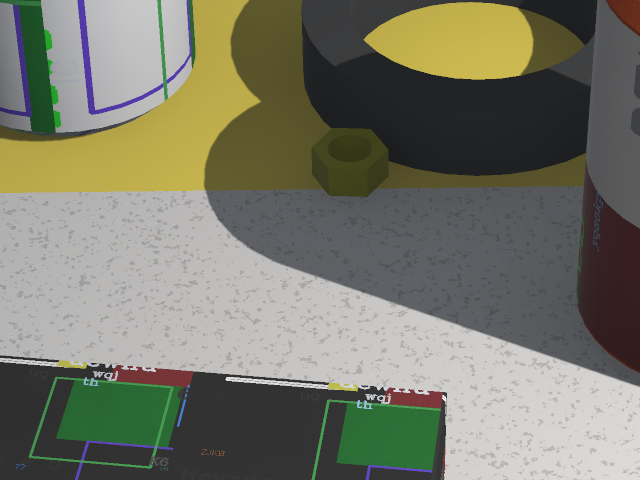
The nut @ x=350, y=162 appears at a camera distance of 64.9 centimeters.
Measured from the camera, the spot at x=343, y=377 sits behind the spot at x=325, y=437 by 8.2 centimeters.
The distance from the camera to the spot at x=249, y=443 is 51.2 centimeters.
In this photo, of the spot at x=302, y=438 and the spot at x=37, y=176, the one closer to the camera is the spot at x=302, y=438.
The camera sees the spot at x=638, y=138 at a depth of 54.6 centimeters.
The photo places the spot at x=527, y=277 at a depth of 62.5 centimeters.
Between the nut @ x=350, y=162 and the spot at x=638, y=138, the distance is 12.3 centimeters.
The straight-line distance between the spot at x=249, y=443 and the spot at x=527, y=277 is 13.9 centimeters.
